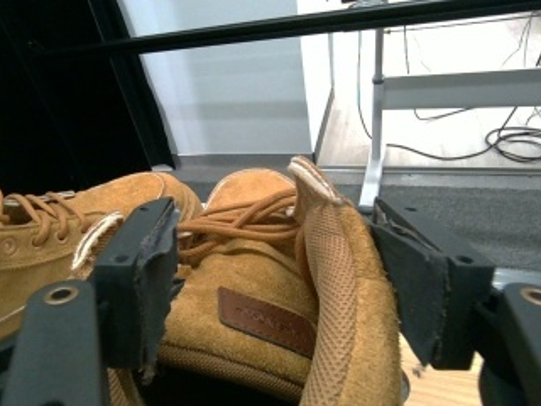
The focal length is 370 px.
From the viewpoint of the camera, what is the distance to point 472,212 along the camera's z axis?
4.640ft

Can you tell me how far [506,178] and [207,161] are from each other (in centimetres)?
133.0

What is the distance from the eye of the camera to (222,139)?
5.930ft

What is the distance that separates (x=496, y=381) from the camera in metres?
0.070

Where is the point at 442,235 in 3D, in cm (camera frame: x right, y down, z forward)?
(3.7, 0.7, 8.3)

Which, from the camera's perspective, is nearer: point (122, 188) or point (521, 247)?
point (122, 188)

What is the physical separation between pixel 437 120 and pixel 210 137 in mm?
1146

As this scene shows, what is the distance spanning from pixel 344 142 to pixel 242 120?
1.770 feet

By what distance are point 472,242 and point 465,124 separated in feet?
2.656

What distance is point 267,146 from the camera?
177.0 centimetres

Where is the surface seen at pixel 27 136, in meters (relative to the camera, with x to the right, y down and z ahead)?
(-0.858, -0.237, 1.228)

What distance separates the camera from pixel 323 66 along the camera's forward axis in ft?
6.250

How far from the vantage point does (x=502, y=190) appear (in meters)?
1.479

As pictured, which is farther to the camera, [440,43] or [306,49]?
[440,43]

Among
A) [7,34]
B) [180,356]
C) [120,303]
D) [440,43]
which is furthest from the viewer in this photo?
[440,43]

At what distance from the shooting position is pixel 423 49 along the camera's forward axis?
5.596ft

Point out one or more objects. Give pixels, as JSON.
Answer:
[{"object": "heel collar", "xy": [332, 279]}]

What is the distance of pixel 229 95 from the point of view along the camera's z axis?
1.637 metres
